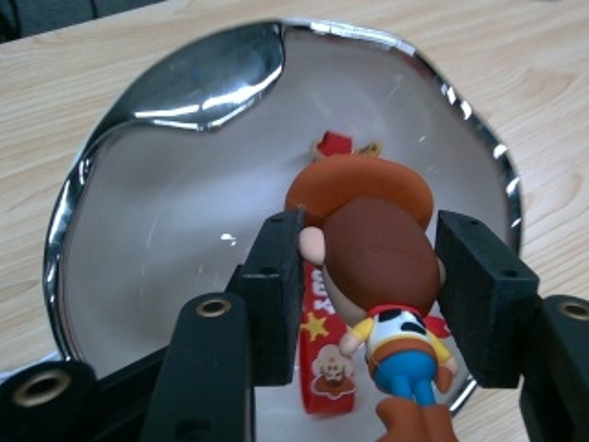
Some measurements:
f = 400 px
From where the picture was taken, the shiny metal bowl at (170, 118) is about 9 cm away.
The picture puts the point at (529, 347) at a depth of 7 cm.
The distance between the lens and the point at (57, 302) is 9 cm.
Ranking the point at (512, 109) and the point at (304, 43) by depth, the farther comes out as the point at (512, 109).
